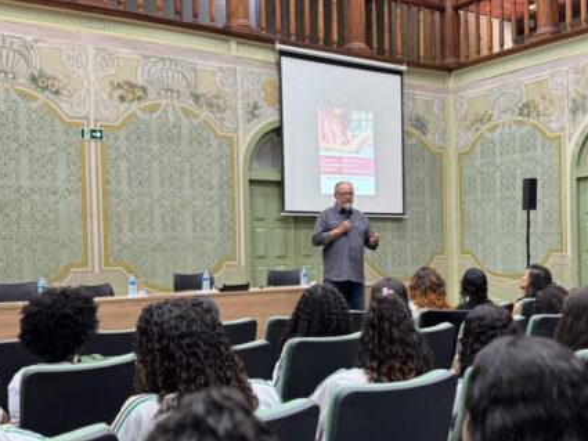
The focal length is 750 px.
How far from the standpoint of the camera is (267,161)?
8408 mm

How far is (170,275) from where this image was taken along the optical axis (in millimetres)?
7664

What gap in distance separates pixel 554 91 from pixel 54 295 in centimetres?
682

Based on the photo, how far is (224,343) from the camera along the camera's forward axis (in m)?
1.94

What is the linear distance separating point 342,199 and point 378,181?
2.99 metres

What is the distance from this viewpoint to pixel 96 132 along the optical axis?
291 inches

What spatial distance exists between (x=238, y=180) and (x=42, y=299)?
18.0ft

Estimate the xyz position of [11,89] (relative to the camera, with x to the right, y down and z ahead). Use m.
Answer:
(-2.50, -1.16, 7.05)

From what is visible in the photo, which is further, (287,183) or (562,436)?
(287,183)

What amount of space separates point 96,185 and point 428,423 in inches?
234

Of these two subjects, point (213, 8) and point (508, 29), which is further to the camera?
point (508, 29)

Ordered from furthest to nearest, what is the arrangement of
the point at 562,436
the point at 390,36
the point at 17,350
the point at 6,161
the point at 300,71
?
the point at 390,36 > the point at 300,71 > the point at 6,161 > the point at 17,350 > the point at 562,436

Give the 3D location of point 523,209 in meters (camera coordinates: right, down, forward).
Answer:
(2.54, -0.13, 8.12)

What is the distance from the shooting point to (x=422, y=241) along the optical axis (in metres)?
9.33

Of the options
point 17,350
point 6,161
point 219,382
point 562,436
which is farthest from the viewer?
point 6,161

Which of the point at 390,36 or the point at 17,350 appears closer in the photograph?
the point at 17,350

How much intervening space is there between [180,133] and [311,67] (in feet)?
5.56

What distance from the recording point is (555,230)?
8.17 meters

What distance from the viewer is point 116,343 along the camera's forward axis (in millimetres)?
3368

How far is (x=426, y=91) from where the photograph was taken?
9349 mm

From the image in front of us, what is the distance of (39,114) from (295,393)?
520 centimetres

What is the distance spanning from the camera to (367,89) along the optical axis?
28.7ft

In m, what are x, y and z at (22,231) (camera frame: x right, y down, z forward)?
(-2.41, 0.11, 7.02)
